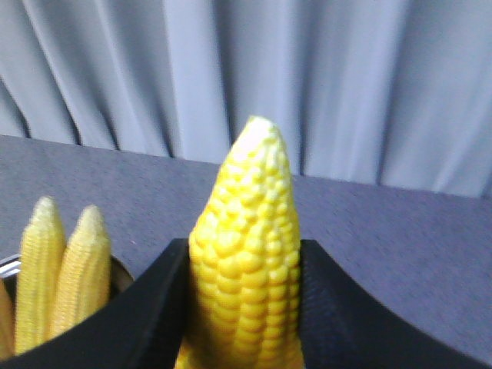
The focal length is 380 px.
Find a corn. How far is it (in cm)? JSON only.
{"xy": [244, 237], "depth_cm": 9.7}
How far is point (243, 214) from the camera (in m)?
0.098
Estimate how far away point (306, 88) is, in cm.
56.1
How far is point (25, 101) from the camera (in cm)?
74.9
